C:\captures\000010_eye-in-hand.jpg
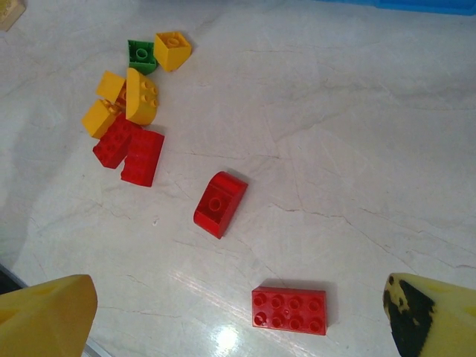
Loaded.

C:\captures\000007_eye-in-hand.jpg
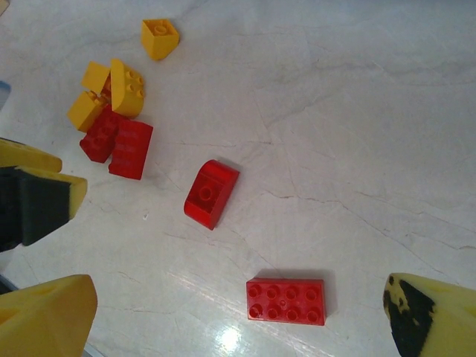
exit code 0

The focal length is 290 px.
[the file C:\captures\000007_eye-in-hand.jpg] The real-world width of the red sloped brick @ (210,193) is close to 3.7 cm.
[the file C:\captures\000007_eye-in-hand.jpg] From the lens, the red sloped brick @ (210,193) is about 27.4 cm away.
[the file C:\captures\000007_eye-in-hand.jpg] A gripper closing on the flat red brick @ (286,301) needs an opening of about 3.4 cm.
